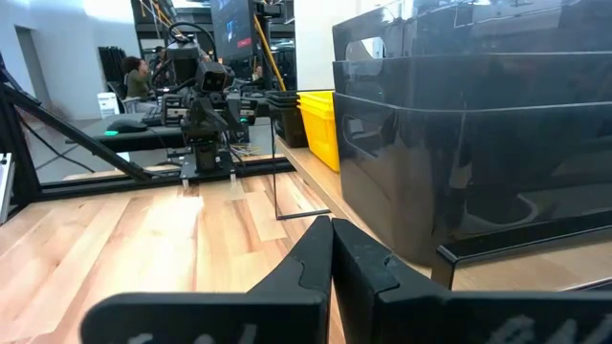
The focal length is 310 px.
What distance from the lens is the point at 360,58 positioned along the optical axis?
0.610 feet

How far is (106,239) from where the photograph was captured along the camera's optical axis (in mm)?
494

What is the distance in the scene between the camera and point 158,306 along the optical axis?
0.110 ft

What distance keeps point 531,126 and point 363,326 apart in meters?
0.130

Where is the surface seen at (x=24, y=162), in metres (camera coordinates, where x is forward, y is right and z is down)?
(0.624, -0.569, -0.024)

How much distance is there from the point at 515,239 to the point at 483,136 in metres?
0.047

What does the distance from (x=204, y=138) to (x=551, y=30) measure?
655mm

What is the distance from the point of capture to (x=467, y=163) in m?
0.143

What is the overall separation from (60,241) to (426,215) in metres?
0.569

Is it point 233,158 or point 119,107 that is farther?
point 119,107

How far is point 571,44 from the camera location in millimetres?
140

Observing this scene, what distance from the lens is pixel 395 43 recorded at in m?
0.148

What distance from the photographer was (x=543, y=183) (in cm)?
15.6

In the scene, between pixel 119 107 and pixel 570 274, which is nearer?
pixel 570 274

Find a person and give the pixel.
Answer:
(143, 77)

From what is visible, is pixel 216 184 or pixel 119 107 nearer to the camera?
pixel 216 184

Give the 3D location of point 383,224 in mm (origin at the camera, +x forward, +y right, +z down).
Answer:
(182, 47, 29)

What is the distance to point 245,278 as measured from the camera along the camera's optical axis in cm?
39.4
